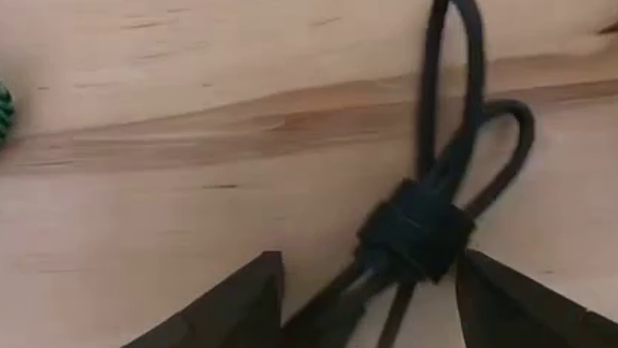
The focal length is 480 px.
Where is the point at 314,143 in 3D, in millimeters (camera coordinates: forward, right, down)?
(100, 1, -6)

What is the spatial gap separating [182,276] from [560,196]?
84 millimetres

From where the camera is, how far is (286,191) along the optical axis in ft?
0.334

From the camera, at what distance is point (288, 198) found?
0.102 metres

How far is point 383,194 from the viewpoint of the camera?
101mm

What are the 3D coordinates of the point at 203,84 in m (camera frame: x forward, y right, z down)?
(0.099, -0.022, -0.018)

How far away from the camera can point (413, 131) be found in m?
0.099

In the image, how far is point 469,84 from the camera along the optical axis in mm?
96

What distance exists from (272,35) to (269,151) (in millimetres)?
24

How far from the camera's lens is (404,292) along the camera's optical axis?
0.339ft

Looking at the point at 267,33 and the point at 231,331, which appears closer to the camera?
the point at 231,331

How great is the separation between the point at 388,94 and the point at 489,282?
0.042 metres

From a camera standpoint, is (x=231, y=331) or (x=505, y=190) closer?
(x=231, y=331)

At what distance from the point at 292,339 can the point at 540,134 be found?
0.225 feet

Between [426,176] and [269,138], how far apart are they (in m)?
0.034

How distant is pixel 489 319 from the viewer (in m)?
0.086

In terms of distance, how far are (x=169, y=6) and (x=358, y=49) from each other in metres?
0.039

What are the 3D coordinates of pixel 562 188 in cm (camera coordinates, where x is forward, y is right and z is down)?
(9.9, 5.5, 0.3)

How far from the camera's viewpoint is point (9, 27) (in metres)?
0.099

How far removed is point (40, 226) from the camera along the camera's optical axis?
10.5cm
